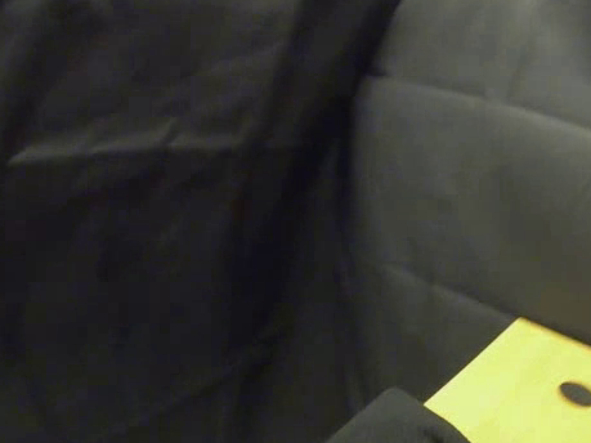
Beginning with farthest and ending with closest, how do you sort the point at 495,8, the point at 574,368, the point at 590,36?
the point at 495,8 > the point at 590,36 > the point at 574,368

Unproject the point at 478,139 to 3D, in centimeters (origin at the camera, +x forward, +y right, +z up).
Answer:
(57.6, 27.0, 15.1)

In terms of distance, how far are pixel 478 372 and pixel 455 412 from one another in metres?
0.082

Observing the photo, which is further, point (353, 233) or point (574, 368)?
point (353, 233)

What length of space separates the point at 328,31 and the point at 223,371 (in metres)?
0.578

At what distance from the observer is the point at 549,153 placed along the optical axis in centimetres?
49.8

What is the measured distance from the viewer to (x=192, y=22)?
418mm

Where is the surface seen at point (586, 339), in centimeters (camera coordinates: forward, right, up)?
(46.4, 41.9, -19.8)

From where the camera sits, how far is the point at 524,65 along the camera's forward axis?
52.1 cm

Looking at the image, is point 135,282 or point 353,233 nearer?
point 135,282

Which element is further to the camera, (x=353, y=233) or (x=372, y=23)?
(x=353, y=233)

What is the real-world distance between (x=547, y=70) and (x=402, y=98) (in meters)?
0.250

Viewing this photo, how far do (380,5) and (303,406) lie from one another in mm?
846

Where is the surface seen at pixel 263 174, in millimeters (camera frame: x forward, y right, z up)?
(572, -48, 73)

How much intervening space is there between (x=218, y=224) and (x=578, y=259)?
50.3cm

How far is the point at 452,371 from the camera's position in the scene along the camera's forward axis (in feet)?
2.131

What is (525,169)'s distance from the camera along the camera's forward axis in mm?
525

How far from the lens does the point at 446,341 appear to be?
648 mm

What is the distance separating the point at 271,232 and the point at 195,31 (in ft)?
1.106

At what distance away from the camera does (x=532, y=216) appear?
1.705ft

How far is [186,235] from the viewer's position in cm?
49.5

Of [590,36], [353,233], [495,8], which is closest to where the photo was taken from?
[590,36]

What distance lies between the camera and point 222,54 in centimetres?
46.7
